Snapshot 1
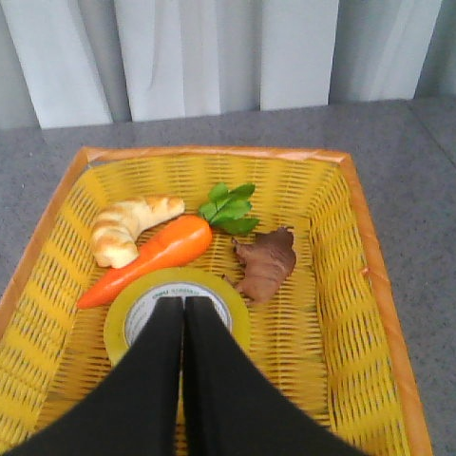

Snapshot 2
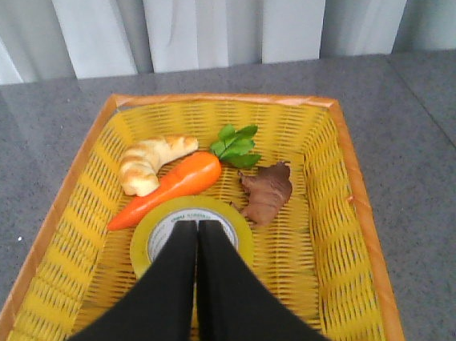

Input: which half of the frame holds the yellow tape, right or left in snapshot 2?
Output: left
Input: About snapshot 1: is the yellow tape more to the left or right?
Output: left
